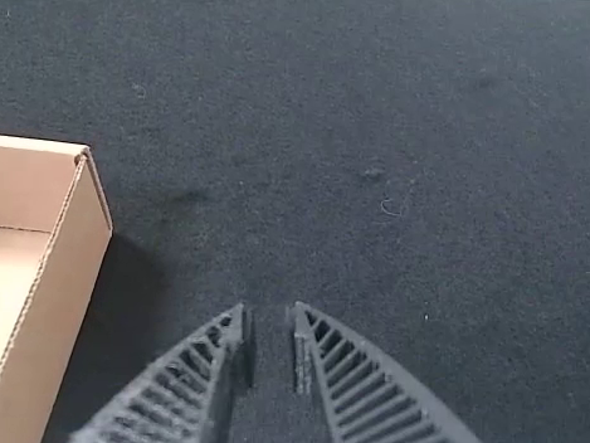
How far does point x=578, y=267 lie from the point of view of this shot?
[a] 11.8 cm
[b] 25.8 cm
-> [b]
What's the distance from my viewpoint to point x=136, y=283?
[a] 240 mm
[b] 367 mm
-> [a]
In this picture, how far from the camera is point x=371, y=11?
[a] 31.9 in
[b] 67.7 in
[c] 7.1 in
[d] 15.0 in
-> [d]
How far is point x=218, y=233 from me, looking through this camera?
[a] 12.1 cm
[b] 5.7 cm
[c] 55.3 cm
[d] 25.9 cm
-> [d]
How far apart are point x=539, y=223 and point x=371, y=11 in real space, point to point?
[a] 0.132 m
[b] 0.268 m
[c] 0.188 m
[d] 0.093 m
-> [c]
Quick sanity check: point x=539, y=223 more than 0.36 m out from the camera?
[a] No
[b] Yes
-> [a]
